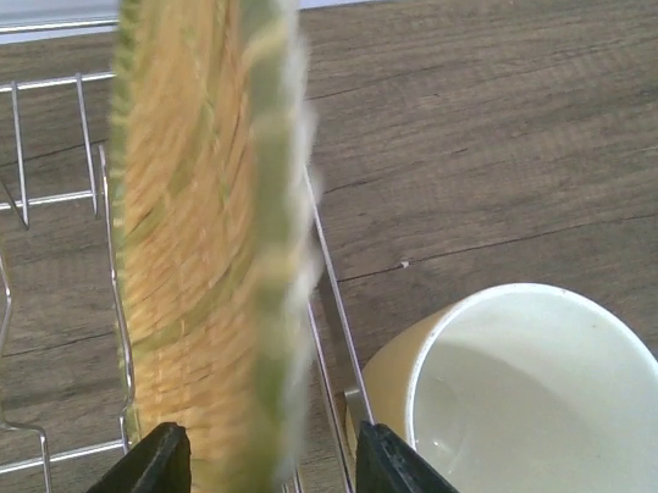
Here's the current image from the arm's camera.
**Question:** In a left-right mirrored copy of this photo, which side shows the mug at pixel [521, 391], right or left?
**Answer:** left

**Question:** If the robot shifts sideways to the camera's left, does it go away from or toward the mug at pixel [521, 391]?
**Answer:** away from

